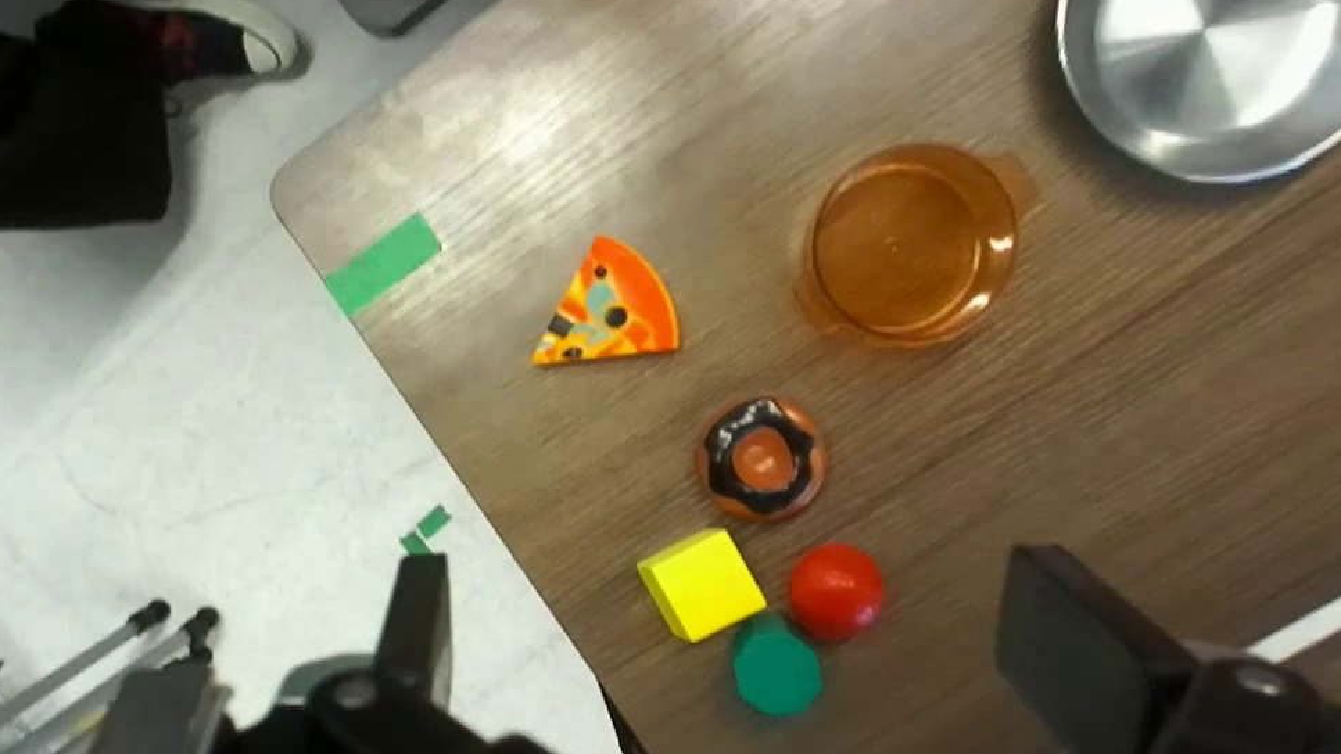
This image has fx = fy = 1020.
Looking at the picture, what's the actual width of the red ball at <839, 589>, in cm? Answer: 4.2 centimetres
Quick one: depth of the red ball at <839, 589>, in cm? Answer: 45.5 centimetres
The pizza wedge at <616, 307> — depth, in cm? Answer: 47.5 centimetres
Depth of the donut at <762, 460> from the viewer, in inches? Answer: 18.2 inches
